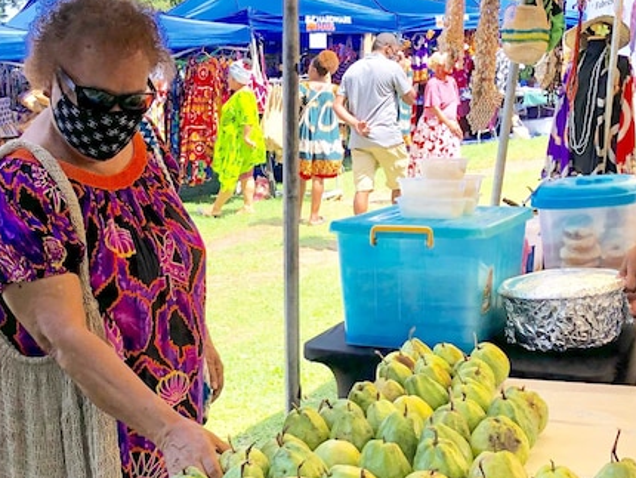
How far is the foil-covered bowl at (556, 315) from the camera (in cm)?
288.3
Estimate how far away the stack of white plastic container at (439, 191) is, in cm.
301.0
